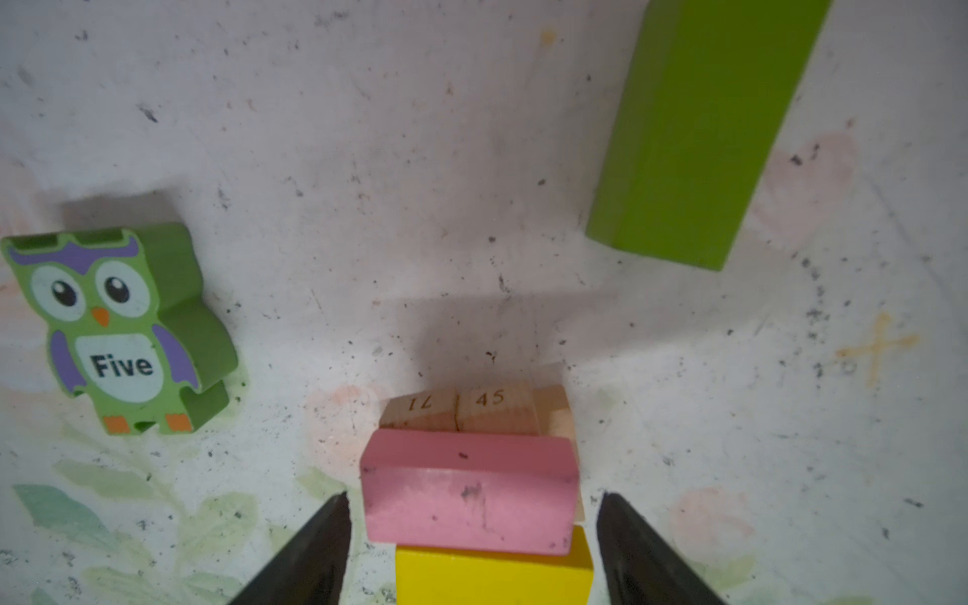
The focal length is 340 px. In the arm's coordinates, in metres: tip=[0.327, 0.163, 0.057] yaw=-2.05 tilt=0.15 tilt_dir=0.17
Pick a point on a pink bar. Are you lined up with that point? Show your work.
Pink bar: pixel (470, 487)
Where the gripper would land: (471, 509)
Offset right in the picture ~ 0.000 m
Offset up in the picture ~ 0.007 m
Picture right, in the arm's axes = (cos(yaw), sin(yaw)) = (cos(-2.05), sin(-2.05)) = (-0.461, -0.887)
Picture up, in the arm's axes = (-sin(yaw), cos(yaw)) = (0.887, -0.461)
Move = offset right * picture right + offset up * picture up = 0.000 * (-0.461, -0.887) + 0.007 * (0.887, -0.461) = (0.006, -0.003) m
Goal = tip + move = (0.327, 0.163) + (0.006, -0.003) = (0.333, 0.160) m
Distance to move = sqrt(0.006**2 + (-0.003)**2) = 0.007 m
Lined up (within 0.02 m)? 0.007 < 0.02, so yes
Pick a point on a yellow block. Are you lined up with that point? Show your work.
Yellow block: pixel (492, 576)
Where the gripper would land: (471, 509)
Offset right in the picture ~ 0.006 m
Offset up in the picture ~ -0.025 m
Picture right, in the arm's axes = (cos(yaw), sin(yaw)) = (cos(-2.05), sin(-2.05)) = (-0.461, -0.887)
Picture up, in the arm's axes = (-sin(yaw), cos(yaw)) = (0.887, -0.461)
Move = offset right * picture right + offset up * picture up = 0.006 * (-0.461, -0.887) + (-0.025) * (0.887, -0.461) = (-0.025, 0.006) m
Goal = tip + move = (0.327, 0.163) + (-0.025, 0.006) = (0.302, 0.169) m
Distance to move = sqrt((-0.025)**2 + 0.006**2) = 0.026 m
Lined up (within 0.02 m)? 0.026 >= 0.02, so no
